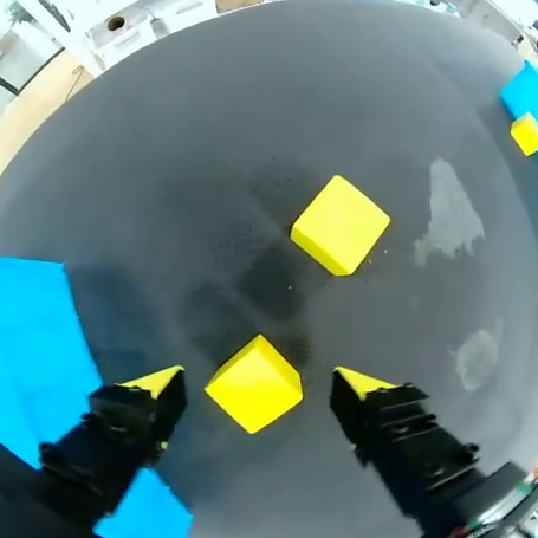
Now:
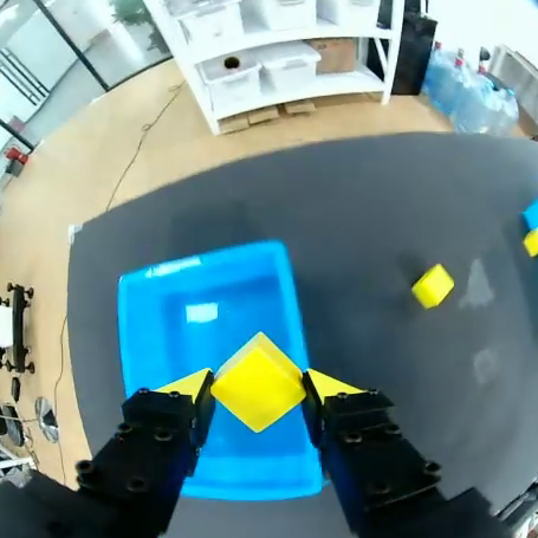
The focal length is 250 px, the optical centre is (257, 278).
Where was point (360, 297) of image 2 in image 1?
[173, 283]
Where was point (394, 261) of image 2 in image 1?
[239, 191]
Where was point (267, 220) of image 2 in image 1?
[51, 194]
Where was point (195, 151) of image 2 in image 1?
hidden
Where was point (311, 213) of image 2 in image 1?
[96, 158]
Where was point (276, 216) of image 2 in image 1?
[59, 184]
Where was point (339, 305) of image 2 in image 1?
[141, 306]
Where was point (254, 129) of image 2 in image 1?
hidden
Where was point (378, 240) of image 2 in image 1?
[203, 159]
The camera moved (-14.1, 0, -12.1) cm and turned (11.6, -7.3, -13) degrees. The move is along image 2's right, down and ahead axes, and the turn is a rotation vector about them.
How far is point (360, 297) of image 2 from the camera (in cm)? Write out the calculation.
In image 1: (173, 283)
Lens distortion: too large to triangulate
Estimated depth ≈ 25.3 cm
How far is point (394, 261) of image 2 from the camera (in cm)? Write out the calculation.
In image 1: (239, 191)
Lens distortion: too large to triangulate
Estimated depth ≈ 25.4 cm
